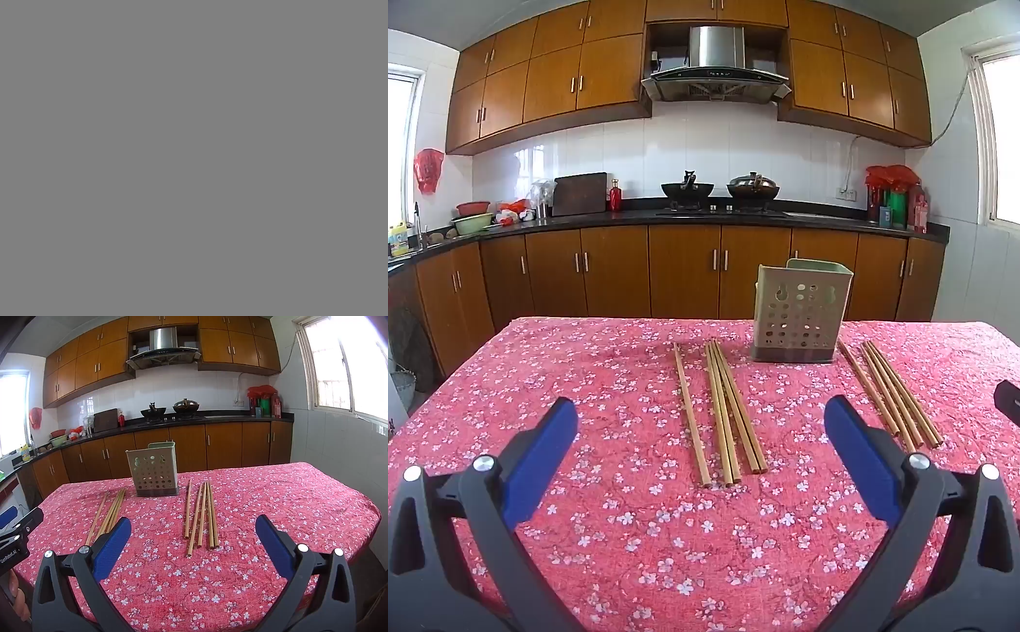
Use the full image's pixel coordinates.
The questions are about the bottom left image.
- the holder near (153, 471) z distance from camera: 38.9 centimeters
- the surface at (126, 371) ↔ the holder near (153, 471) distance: 167.6 centimeters
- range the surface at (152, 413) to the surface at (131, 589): 164.6 centimeters
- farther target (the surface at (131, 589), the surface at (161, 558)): The surface at (161, 558)
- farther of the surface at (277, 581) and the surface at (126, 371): The surface at (126, 371)
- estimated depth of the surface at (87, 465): 149.2 centimeters
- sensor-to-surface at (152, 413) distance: 152.9 centimeters
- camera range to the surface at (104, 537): 7.7 centimeters
